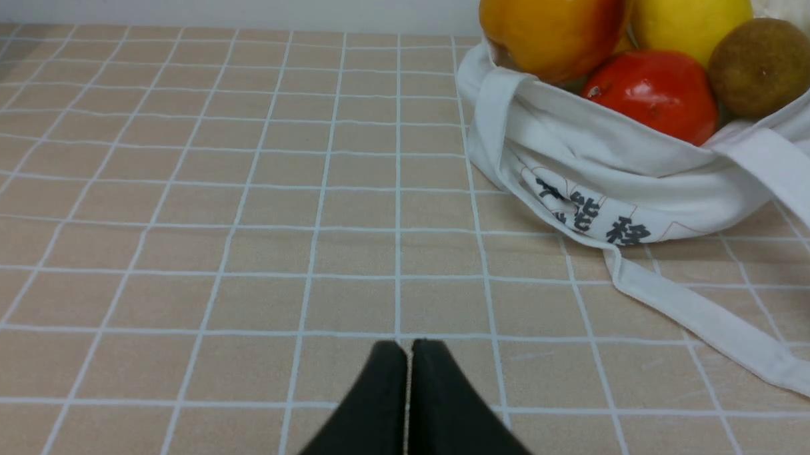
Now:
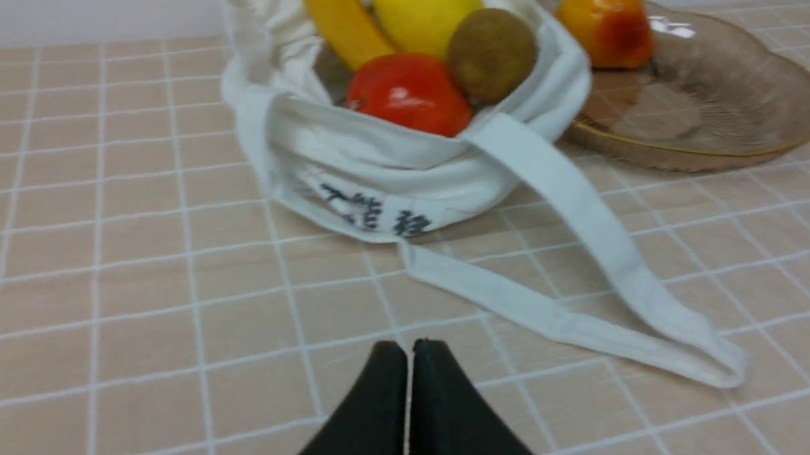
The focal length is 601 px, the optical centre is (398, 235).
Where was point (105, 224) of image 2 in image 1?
[327, 192]
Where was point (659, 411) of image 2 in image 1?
out of view
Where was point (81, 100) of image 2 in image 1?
[321, 81]
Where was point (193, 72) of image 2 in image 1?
[419, 65]
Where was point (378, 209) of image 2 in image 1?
[595, 211]
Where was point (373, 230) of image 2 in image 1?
[584, 233]
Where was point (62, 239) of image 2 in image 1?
[291, 199]
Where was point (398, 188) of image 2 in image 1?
[621, 193]
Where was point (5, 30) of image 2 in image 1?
[267, 15]
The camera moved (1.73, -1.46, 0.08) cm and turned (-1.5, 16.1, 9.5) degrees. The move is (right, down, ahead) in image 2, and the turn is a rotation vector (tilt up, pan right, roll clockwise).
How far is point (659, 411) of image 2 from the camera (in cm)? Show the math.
Match in image 1: out of view, so can't triangulate
Depth by eye ≈ 28.0 cm
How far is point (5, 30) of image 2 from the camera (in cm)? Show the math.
Match in image 1: (267, 15)
Lens distortion: small
Without the rotation = (267, 15) rotated by (1.5, -16.1, -9.5) degrees = (28, 12)
Shift in x = 28 − 5 = 23 px
Pixels from centre = 28 − 398 = -370 px
Depth = (focal length × move right − pixels from centre × move ahead) ÷ shift = (601 × 1.73 − (-370) × 0.08) ÷ 23 = (1039.73 − (-29.6)) ÷ 23 = 1069.33 ÷ 23 = 46.5 cm
